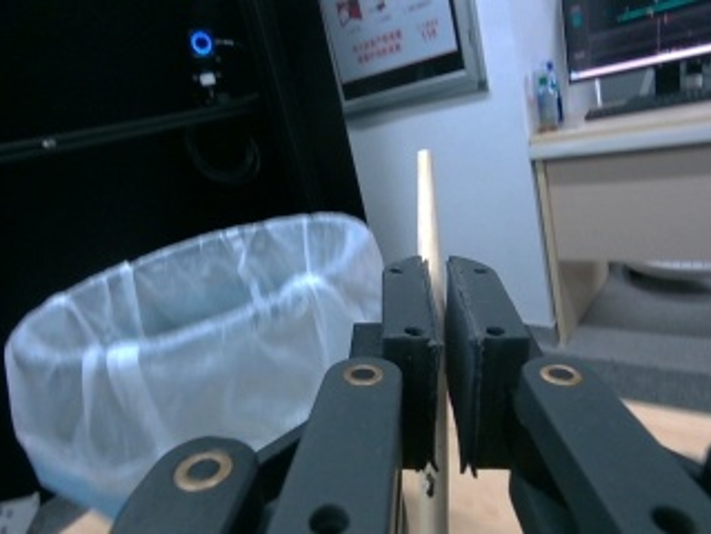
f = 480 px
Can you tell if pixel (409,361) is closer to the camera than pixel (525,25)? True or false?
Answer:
true
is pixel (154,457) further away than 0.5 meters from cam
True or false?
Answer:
false
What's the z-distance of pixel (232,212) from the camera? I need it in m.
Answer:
It's about 1.63 meters away.
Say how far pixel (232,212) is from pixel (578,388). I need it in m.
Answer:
~1.64 meters
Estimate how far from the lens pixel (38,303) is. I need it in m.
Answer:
Pixel (38,303) sits about 1.25 meters away.
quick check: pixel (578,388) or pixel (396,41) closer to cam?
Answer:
Pixel (578,388) sits closer.
